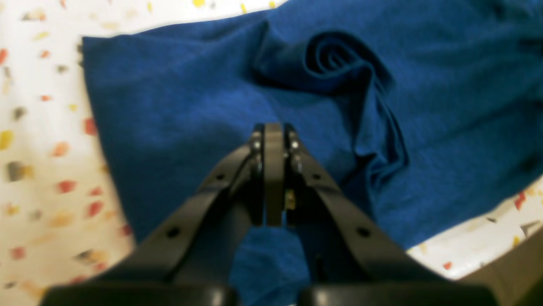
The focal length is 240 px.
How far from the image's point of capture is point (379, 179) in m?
0.169

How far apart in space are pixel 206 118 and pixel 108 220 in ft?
0.326

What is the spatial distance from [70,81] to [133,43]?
5.2 centimetres

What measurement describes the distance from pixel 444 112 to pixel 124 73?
0.785 feet

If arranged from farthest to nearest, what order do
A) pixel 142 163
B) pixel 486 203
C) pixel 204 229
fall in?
1. pixel 486 203
2. pixel 142 163
3. pixel 204 229

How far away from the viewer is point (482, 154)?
0.188 meters

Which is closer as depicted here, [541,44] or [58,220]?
[58,220]

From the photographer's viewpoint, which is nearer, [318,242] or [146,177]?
[318,242]

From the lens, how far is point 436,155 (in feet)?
0.601

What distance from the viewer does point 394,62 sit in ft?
0.605

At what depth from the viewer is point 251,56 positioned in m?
0.173

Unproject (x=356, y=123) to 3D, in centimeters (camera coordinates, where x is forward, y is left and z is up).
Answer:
(17.4, -6.1, 2.1)

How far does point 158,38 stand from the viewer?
171 mm

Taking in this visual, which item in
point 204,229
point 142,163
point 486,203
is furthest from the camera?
point 486,203

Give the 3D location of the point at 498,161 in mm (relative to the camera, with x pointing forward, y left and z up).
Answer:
(190, -181, -7)

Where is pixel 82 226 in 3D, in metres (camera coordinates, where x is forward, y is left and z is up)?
(0.164, 0.130, -0.051)

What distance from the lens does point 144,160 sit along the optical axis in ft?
0.511

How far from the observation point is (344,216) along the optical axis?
0.068 meters

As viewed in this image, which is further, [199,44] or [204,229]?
[199,44]

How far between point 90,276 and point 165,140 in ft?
0.356

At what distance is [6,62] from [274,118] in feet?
0.623

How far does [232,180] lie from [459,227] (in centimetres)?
20.5

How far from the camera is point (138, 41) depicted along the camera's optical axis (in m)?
0.170
